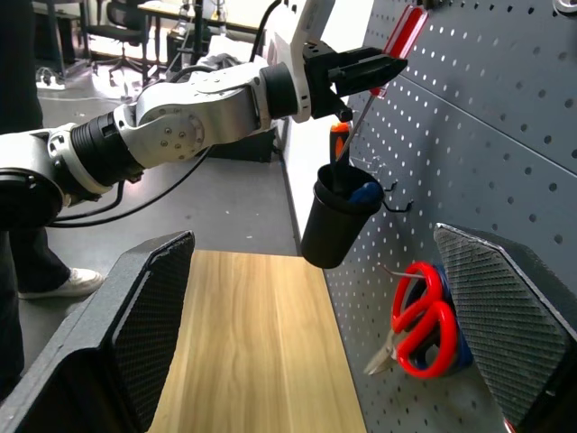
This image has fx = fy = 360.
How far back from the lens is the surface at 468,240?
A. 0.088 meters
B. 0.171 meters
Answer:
A
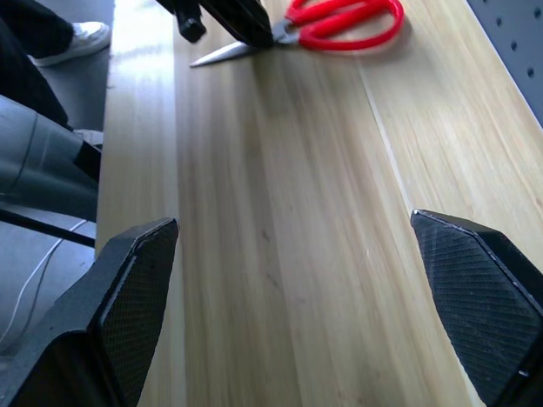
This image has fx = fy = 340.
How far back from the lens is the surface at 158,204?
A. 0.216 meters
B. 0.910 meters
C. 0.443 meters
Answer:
A
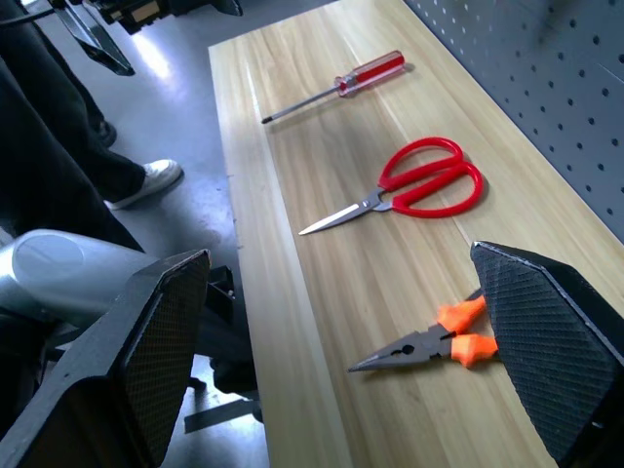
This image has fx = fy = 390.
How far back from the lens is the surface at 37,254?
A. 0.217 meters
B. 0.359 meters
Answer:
B
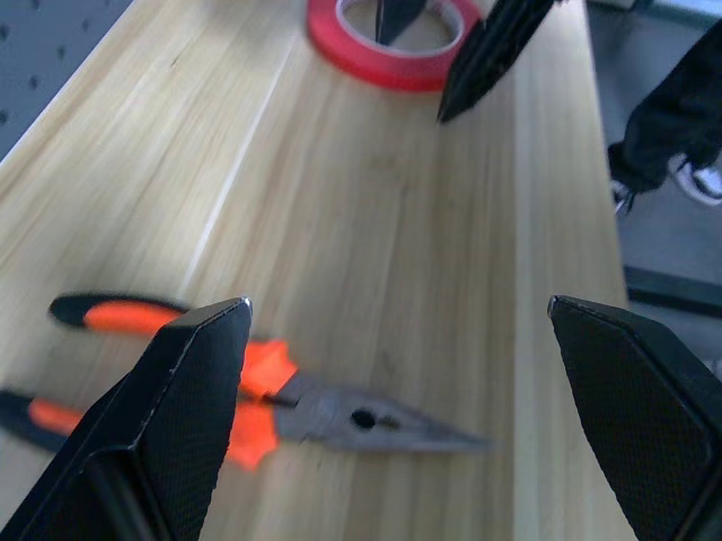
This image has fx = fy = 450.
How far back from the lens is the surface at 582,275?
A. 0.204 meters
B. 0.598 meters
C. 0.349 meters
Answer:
A
